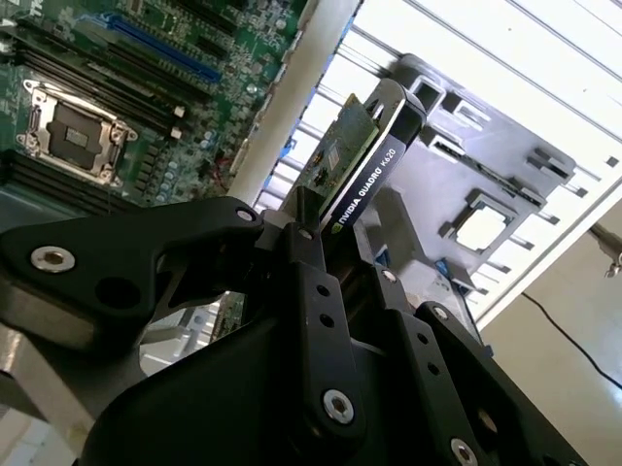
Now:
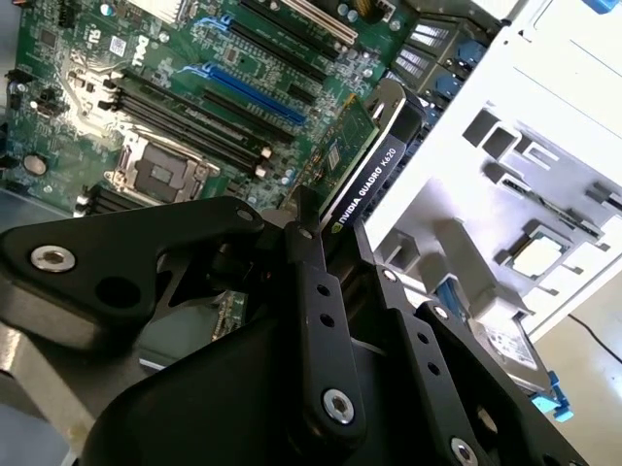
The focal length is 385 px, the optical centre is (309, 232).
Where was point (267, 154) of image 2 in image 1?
[180, 114]
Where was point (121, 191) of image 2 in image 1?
[37, 156]
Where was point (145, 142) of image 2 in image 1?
[54, 101]
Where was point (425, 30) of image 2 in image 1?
out of view
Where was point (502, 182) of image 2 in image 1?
[435, 144]
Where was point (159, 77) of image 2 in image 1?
[62, 29]
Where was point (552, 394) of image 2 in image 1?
hidden
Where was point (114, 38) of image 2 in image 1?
out of view
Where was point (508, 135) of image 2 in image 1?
[433, 91]
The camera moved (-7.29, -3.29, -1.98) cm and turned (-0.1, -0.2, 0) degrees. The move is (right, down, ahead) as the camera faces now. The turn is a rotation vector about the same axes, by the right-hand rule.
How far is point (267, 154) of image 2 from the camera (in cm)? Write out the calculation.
In image 1: (180, 114)
Lens distortion: small
Without the rotation = (180, 114) rotated by (0.1, 0.2, 0) degrees = (181, 113)
Disparity in x = 181 - 267 = -86 px
Pixels from centre = 181 - 309 = -128 px
Depth = (focal length × move right - pixels from centre × move ahead) / disparity = (385 × (-7.29) - (-128) × (-1.98)) / (-86) = (-2806.65 - 253.44) / (-86) = -3060.09 / (-86) = 35.6 cm
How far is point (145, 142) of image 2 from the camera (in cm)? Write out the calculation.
In image 1: (54, 101)
Lens distortion: small
Without the rotation = (54, 101) rotated by (0.1, 0.2, 0) degrees = (56, 101)
Disparity in x = 56 - 145 = -89 px
Pixels from centre = 56 - 309 = -253 px
Depth = (focal length × move right - pixels from centre × move ahead) / disparity = (385 × (-7.29) - (-253) × (-1.98)) / (-89) = (-2806.65 - 500.94) / (-89) = -3307.59 / (-89) = 37.2 cm
